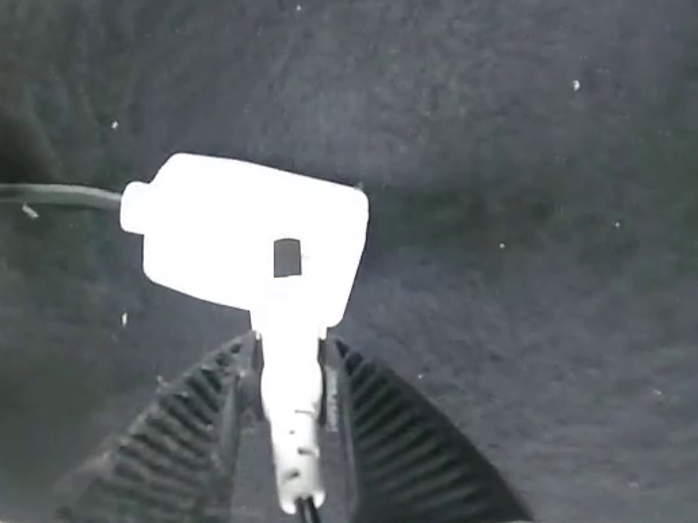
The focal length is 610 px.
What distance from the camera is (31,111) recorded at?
137 mm

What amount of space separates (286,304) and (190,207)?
0.099 ft

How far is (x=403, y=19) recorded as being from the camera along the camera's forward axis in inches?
4.92

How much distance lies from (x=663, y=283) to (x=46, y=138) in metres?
0.155

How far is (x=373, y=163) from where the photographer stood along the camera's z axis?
0.470 feet

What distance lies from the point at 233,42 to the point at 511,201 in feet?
0.239

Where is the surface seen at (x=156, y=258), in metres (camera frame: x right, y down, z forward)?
(-0.043, -0.001, 0.137)

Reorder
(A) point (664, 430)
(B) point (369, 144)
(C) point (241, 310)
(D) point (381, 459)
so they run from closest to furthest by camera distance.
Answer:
(D) point (381, 459)
(B) point (369, 144)
(C) point (241, 310)
(A) point (664, 430)

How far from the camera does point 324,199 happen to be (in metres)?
0.133

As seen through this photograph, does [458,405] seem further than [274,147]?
Yes

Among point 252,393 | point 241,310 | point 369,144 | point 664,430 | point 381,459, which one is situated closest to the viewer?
point 381,459

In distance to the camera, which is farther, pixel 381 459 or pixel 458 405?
pixel 458 405

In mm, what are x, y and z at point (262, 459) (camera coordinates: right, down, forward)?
(-29, 67, 206)

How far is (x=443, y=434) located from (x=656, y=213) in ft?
0.281

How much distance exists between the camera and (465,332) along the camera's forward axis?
0.172m

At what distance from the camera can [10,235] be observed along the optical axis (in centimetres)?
15.6

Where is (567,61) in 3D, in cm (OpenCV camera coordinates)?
(4.5, -4.1, 13.0)

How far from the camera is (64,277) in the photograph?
16.3cm

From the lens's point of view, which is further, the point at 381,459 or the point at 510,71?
the point at 510,71

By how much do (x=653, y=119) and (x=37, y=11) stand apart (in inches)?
5.17

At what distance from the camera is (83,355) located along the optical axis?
18.0 centimetres

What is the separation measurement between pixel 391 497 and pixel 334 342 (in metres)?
0.045

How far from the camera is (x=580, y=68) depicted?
0.428ft
